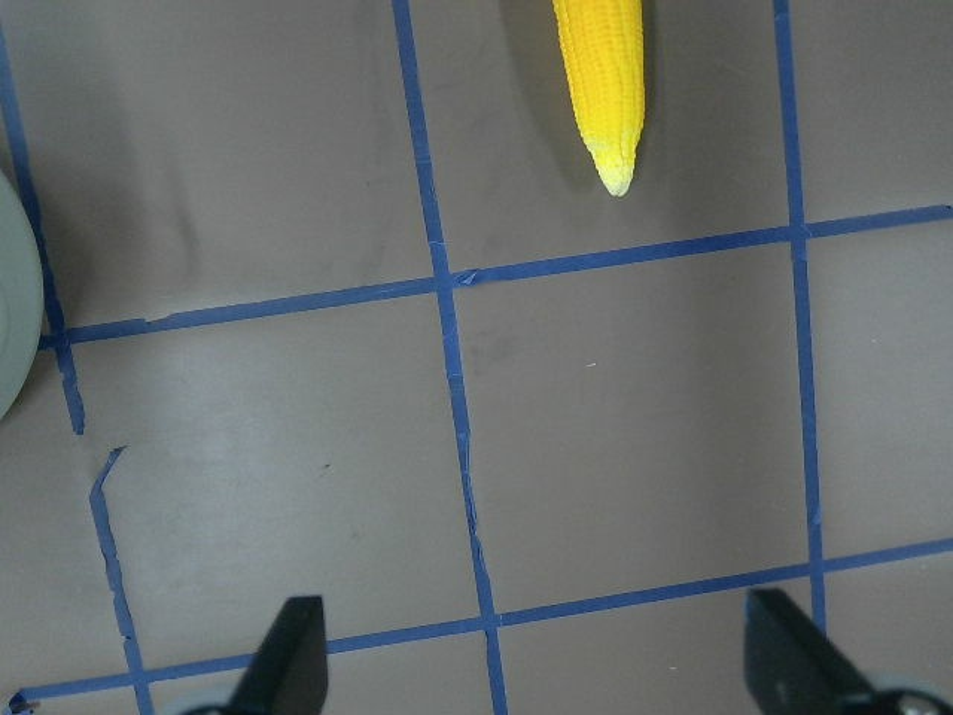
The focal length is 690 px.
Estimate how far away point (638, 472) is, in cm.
48.1
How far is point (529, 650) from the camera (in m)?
0.498
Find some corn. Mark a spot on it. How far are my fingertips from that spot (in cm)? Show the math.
Where the fingertips would meet: pixel (531, 608), depth: about 16.0 cm
Corn: pixel (600, 30), depth: about 39.0 cm
Ahead = object depth - fingertip depth = 39.0 - 16.0 = 23.0 cm
Right of the fingertips: about 5.7 cm
Down from the fingertips: about -24.4 cm
Total distance = sqrt(ahead^2 + right^2 + down^2) = sqrt(23.0^2 + 5.7^2 + (-24.4)^2) = 34.0 cm
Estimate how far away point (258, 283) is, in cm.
44.3
